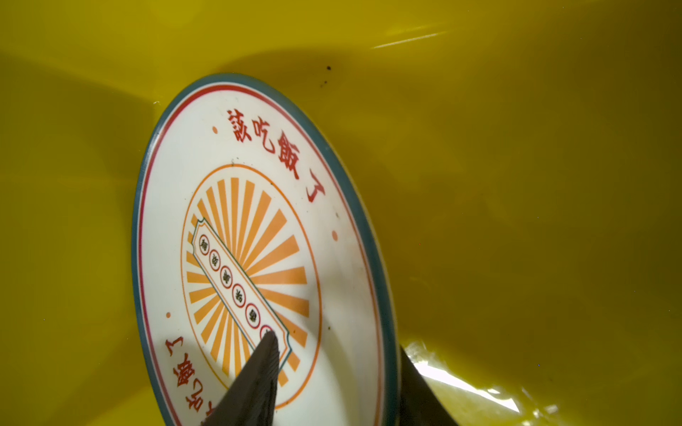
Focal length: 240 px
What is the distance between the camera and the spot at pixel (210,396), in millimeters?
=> 151 millimeters.
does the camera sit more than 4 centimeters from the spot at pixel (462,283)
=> Yes.
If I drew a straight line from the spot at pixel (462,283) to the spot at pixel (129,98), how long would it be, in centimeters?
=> 23.2 centimeters.
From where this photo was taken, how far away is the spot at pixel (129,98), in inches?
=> 6.7 inches.
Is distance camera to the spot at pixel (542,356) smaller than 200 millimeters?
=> Yes.
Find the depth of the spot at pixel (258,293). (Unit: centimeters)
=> 13.3 centimeters.
